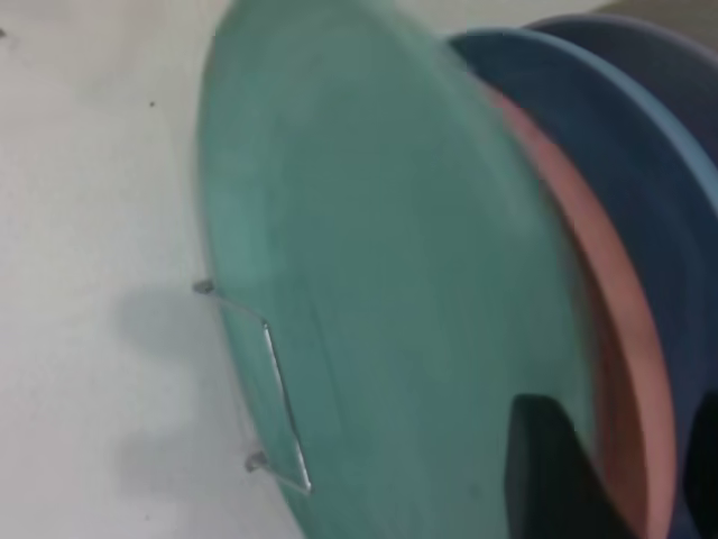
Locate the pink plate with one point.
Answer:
(628, 393)

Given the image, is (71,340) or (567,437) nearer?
(567,437)

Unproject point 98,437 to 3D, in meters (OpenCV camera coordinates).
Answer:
(-0.112, 0.071, 0.302)

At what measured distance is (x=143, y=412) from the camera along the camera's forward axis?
12.16 inches

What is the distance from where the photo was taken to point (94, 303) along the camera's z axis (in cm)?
30.3

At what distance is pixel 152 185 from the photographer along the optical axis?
1.028ft

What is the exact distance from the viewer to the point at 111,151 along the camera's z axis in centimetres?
30.8

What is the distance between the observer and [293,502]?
323 mm

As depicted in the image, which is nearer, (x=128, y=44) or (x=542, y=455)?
(x=542, y=455)

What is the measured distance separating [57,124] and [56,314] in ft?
0.273

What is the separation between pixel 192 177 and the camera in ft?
1.049

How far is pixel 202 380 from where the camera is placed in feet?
1.045

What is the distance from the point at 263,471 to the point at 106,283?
11.4cm

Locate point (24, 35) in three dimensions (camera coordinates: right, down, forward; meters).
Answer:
(-0.142, -0.103, 0.297)

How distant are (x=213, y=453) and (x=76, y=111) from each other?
0.544 ft

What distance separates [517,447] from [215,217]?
22.2cm

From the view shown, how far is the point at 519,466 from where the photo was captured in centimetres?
11.4

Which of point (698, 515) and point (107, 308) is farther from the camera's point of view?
point (107, 308)
